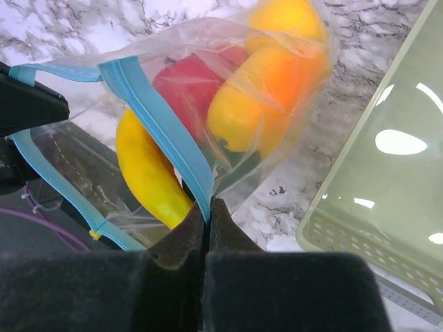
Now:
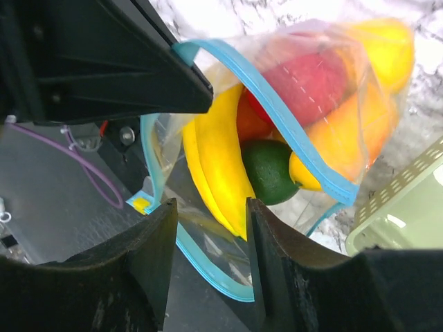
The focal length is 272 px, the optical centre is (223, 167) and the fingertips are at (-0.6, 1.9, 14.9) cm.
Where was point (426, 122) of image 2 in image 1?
[344, 106]
